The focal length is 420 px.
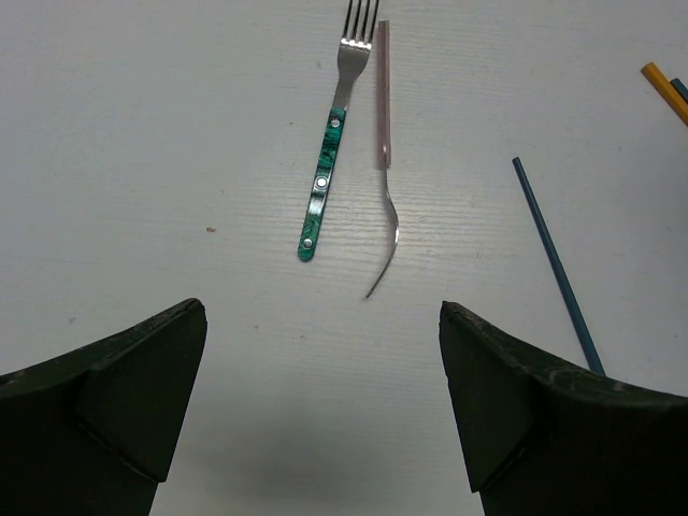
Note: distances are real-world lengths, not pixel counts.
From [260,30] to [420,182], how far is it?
0.174m

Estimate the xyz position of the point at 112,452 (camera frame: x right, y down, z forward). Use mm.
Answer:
(-48, 41, 90)

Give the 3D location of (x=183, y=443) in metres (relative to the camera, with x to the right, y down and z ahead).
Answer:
(-0.108, 0.128, 0.297)

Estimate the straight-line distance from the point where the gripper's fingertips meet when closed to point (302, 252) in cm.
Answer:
15.9

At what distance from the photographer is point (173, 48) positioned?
12.96 inches

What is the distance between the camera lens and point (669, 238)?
0.312m

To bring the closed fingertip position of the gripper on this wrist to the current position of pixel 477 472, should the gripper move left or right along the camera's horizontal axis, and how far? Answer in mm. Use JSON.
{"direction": "right", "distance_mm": 42}

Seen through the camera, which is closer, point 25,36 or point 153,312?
point 153,312

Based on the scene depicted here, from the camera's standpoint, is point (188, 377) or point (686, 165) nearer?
point (188, 377)

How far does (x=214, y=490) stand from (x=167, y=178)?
0.228 m

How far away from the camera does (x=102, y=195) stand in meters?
0.317

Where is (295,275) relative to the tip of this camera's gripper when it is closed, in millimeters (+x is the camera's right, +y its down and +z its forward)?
(-24, -7, 160)

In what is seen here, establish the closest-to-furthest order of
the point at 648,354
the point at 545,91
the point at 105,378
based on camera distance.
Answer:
the point at 105,378 < the point at 648,354 < the point at 545,91

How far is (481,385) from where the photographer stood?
105 mm

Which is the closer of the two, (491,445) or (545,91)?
(491,445)

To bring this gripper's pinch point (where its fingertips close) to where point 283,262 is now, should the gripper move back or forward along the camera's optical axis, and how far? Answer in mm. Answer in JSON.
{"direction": "forward", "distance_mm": 161}

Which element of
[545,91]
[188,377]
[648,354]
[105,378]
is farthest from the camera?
[545,91]

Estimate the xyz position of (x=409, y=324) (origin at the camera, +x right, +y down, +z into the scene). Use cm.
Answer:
(5.3, 4.5, 30.5)

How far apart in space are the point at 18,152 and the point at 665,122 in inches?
19.64

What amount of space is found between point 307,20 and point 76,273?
26.3 centimetres

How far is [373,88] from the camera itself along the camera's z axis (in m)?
0.325

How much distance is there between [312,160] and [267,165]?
34 millimetres

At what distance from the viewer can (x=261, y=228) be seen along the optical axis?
0.313 metres

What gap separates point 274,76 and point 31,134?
193 millimetres

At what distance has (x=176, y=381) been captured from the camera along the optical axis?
0.407 ft

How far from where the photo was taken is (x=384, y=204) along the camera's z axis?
0.315 meters

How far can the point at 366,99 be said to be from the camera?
0.324m
